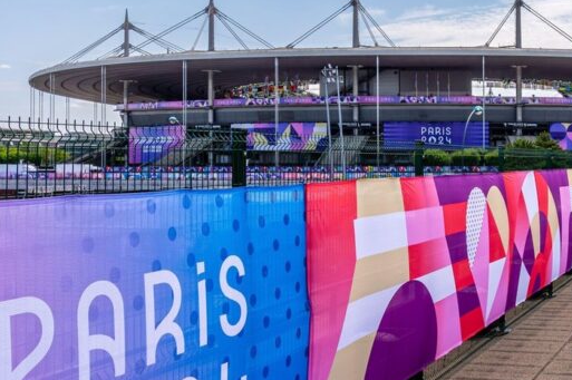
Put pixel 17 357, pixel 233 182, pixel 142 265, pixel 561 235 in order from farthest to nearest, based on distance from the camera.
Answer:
1. pixel 561 235
2. pixel 233 182
3. pixel 142 265
4. pixel 17 357

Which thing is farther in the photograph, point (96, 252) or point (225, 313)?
point (225, 313)

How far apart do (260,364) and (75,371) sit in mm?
1794

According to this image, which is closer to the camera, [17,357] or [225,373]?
[17,357]

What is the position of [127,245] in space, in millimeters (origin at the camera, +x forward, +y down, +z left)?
(4453, 267, 744)

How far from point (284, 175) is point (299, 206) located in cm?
108

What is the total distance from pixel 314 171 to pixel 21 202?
4.00m

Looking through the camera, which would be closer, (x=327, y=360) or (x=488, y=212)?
(x=327, y=360)

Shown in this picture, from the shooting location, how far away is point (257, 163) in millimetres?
6860

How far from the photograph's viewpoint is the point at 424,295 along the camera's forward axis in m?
8.55

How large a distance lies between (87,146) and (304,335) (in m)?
1.90

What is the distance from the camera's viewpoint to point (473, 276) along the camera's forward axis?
399 inches

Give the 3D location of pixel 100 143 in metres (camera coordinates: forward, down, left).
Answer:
(5.60, -0.27, 1.08)

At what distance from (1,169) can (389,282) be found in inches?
142

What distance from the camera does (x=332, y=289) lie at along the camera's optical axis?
22.0 ft

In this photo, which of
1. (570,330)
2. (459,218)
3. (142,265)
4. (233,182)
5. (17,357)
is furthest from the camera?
(570,330)

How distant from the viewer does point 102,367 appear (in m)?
4.17

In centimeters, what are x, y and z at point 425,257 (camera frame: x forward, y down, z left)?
(859, 64, -131)

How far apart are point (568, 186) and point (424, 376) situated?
7.80 metres

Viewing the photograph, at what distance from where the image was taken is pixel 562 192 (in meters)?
15.3

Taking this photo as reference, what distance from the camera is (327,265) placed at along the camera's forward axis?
21.8 feet

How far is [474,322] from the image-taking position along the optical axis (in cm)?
1018

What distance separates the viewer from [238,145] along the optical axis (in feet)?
20.4
